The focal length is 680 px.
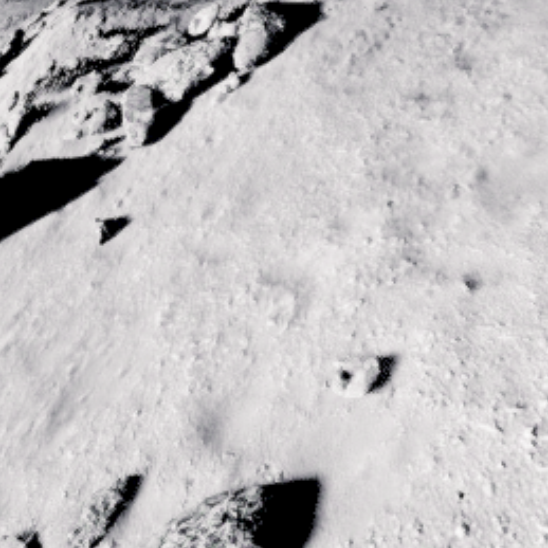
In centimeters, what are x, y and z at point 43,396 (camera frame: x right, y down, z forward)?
(-314, 156, 957)

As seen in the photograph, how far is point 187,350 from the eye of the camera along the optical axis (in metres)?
8.87

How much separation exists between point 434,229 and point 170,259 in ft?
14.3

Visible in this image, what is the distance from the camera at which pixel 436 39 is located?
1196 centimetres

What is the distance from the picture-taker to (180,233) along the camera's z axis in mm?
11060

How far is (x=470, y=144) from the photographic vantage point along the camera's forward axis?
9.19m

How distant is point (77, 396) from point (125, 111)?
7.61m

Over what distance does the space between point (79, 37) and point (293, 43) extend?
9.85 meters

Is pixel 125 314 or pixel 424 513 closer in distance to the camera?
pixel 424 513

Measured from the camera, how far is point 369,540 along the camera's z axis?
5.62 meters

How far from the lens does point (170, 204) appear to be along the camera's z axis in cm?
1196

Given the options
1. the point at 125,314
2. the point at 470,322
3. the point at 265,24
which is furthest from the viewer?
the point at 265,24

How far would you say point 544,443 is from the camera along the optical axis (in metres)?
5.47

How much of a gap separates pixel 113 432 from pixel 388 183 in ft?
15.5

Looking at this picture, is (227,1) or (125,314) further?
(227,1)

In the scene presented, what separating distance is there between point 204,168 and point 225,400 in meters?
5.78

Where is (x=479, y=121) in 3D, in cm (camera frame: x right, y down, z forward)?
(291, -222, 952)

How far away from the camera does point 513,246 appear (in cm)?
730

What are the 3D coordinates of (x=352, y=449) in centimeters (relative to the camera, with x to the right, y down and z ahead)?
(66, 144, 636)

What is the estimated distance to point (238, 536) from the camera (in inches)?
233

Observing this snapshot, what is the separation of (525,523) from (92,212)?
33.6ft

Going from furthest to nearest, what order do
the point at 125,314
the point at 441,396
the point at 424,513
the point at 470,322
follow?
the point at 125,314
the point at 470,322
the point at 441,396
the point at 424,513
